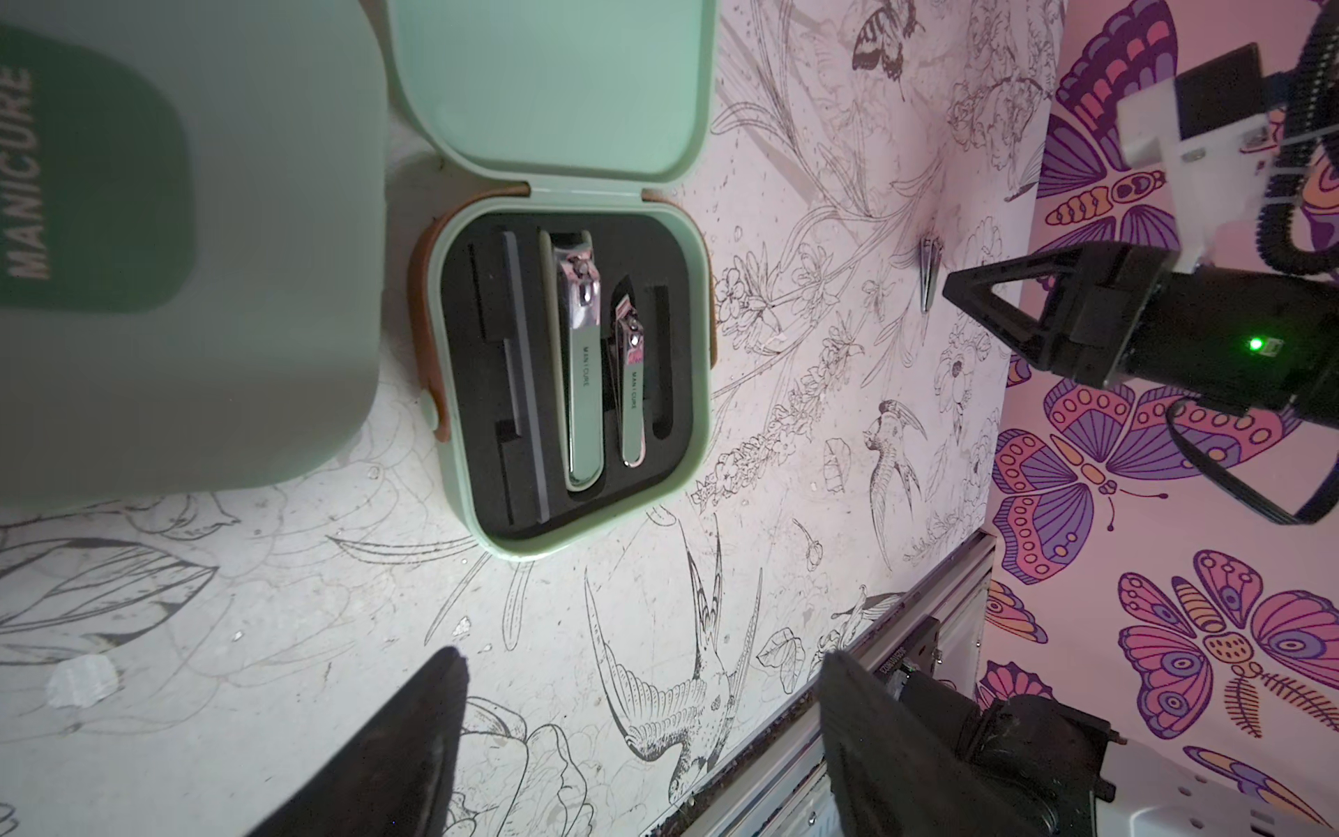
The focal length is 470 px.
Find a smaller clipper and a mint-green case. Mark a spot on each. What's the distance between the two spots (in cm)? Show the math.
Smaller clipper: at (630, 338), depth ≈ 17.1 cm
Mint-green case: at (560, 97), depth ≈ 14.2 cm
Gap in the image plane ≈ 6.7 cm
Depth gap = 17.1 - 14.2 = 2.9 cm
Total distance = sqrt(gap in the image plane^2 + depth gap^2) = sqrt(6.7^2 + 2.9^2) = 7.3 cm
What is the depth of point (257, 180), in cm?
9.4
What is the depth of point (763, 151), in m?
0.22
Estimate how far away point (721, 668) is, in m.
0.27
